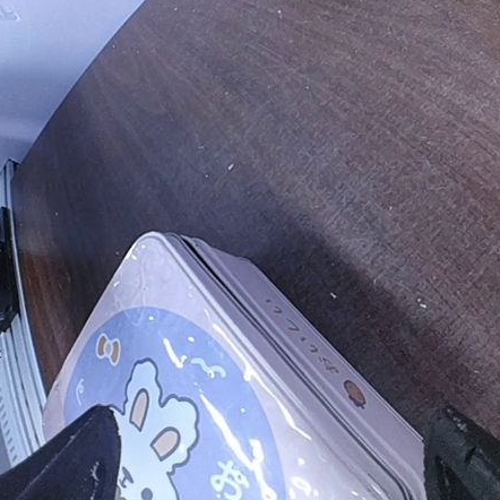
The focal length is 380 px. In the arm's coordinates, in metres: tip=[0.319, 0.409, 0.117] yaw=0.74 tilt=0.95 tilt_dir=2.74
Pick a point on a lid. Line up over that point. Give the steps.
Lid: at (218, 420)
Spot straight below the gripper: (321, 420)
Error right in the picture ≈ -0.040 m
Error up in the picture ≈ 0.000 m
Picture right, in the arm's axes = (cos(yaw), sin(yaw)) = (cos(0.74), sin(0.74)) = (0.738, 0.674)
Picture up, in the arm's axes = (-sin(yaw), cos(yaw)) = (-0.674, 0.738)
Move = error right × picture right + error up × picture up = -0.040 × (0.738, 0.674) + 0.000 × (-0.674, 0.738) = (-0.030, -0.027) m
Target = tip + move = (0.319, 0.409) + (-0.030, -0.027) = (0.289, 0.382) m
Distance to move = √((-0.030)² + (-0.027)²) = 0.040 m
Already lined up (within 0.02 m)? 0.040 ≥ 0.02, so no
